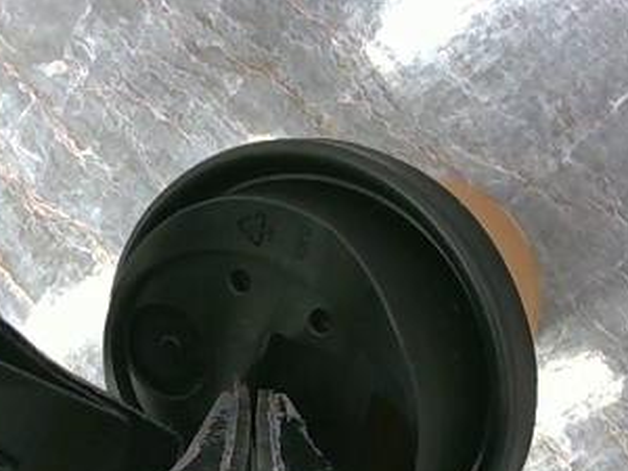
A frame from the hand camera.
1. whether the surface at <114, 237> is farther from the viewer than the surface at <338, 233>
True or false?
true
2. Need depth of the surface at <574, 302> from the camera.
22.4 centimetres
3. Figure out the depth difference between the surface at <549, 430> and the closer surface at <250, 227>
9.0 centimetres
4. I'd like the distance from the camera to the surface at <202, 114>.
26.6 centimetres
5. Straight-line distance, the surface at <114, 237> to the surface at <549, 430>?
15.8 centimetres
